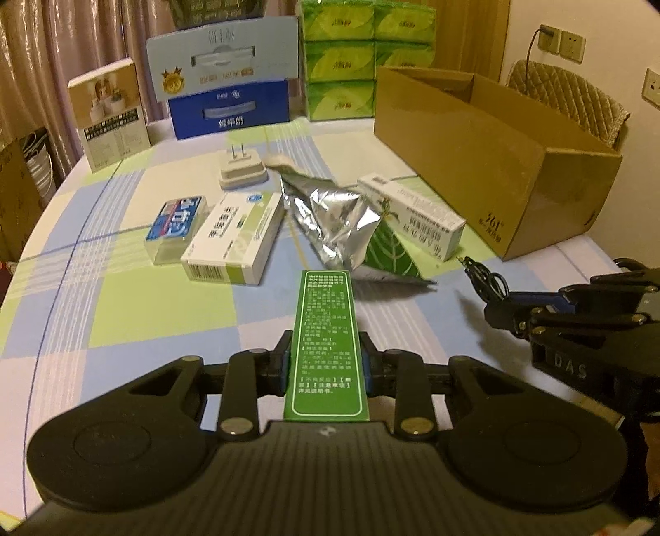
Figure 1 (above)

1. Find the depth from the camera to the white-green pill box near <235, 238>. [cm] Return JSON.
{"estimate_cm": 27.3}
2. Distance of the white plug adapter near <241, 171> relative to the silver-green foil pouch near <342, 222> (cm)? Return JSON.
{"estimate_cm": 17.5}
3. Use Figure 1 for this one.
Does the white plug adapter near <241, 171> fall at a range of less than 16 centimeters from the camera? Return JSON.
{"estimate": false}
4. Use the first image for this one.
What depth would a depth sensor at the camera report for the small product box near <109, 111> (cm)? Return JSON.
{"estimate_cm": 39.3}
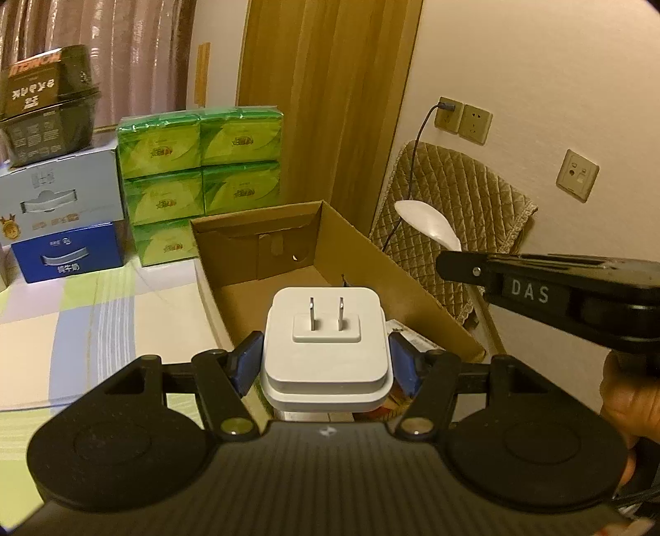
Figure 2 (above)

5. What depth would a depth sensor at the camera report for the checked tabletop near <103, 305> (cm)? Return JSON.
{"estimate_cm": 38.6}
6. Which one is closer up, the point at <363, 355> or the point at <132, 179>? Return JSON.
{"estimate": "point at <363, 355>"}
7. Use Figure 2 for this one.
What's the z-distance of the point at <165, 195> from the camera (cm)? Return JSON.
{"estimate_cm": 42.8}
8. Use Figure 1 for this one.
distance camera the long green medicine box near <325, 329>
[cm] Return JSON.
{"estimate_cm": 13.2}
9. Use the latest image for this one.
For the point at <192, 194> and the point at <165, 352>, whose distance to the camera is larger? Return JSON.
{"estimate": "point at <192, 194>"}
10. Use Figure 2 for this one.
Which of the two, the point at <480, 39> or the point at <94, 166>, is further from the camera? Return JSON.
{"estimate": "point at <480, 39>"}
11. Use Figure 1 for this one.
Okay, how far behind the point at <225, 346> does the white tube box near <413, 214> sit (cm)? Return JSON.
{"estimate_cm": 6.9}
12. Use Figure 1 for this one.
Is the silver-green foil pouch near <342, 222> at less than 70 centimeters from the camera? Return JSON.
{"estimate": true}
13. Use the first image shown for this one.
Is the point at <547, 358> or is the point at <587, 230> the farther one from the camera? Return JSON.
{"estimate": "point at <587, 230>"}
